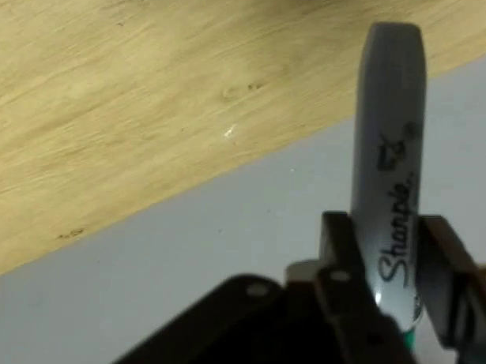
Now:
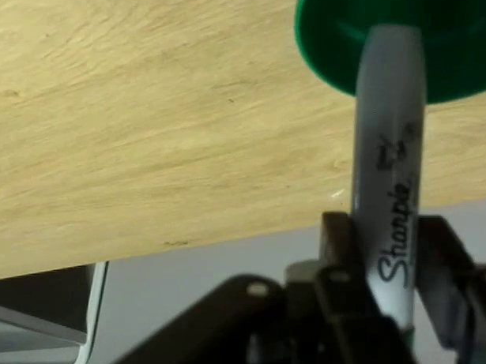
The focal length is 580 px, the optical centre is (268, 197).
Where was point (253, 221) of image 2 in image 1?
[150, 184]
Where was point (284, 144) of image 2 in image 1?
[175, 75]
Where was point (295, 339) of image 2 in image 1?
on the gripper
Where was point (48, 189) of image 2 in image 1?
out of view
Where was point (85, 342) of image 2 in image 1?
out of view
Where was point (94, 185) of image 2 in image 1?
out of view
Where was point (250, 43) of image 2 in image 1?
out of view
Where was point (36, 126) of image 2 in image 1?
out of view
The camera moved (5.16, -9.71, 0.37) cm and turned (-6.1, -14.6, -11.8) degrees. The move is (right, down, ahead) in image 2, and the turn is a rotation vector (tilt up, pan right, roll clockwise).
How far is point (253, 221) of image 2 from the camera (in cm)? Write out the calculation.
Same point in image 1: (150, 184)
Lens distortion: small
With the camera's turn undone = (150, 184) rotated by (6.1, 14.6, 11.8) degrees = (310, 114)
Parallax in y = 114 - 221 = -107 px
Pixels from centre = 114 - 197 = -83 px
Depth = (focal length · move down - pixels from centre · move ahead) / parallax = (580 · (-9.71) - (-83) · 0.37) / (-107) = (-5631.8 - (-30.71)) / (-107) = -5601.09 / (-107) = 52.3 cm
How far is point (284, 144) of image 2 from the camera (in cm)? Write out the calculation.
Same point in image 1: (175, 75)
Lens distortion: small
With the camera's turn undone = (175, 75) rotated by (6.1, 14.6, 11.8) degrees = (356, 8)
Parallax in y = 8 - 144 = -136 px
Pixels from centre = 8 - 197 = -189 px
Depth = (focal length · move down - pixels from centre · move ahead) / parallax = (580 · (-9.71) - (-189) · 0.37) / (-136) = (-5631.8 - (-69.93)) / (-136) = -5561.87 / (-136) = 40.9 cm
